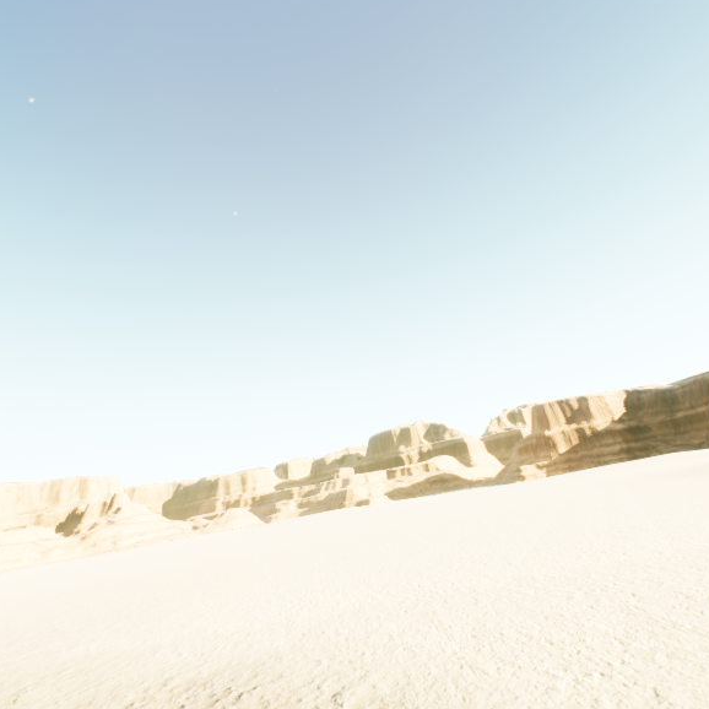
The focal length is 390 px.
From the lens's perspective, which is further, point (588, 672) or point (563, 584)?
point (563, 584)

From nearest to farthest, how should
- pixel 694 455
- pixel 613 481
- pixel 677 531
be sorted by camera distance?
1. pixel 677 531
2. pixel 613 481
3. pixel 694 455

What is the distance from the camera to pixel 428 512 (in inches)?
1594

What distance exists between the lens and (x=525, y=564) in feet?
36.1

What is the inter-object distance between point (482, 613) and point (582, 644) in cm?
230

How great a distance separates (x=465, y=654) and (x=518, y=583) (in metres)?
4.08

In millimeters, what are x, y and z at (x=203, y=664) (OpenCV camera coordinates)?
(-2936, 6028, 7496)

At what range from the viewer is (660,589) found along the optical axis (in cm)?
736

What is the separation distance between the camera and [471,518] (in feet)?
87.3

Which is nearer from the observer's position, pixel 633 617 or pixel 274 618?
pixel 633 617

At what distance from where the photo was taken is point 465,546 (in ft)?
51.7

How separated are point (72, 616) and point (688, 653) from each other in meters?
19.6

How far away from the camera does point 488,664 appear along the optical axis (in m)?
5.56

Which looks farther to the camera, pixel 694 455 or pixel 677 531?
pixel 694 455

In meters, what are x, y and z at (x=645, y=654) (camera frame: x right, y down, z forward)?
(3.79, 3.93, 5.12)

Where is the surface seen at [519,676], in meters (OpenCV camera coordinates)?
(2.14, 4.21, 5.09)

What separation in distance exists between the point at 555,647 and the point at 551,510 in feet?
64.8

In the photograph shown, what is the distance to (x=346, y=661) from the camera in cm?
648

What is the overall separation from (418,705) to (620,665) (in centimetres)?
259

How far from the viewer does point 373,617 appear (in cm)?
859

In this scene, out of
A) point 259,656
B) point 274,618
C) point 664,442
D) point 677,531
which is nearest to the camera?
point 259,656

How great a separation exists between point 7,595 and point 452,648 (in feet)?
124

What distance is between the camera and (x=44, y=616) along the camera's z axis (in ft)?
53.7
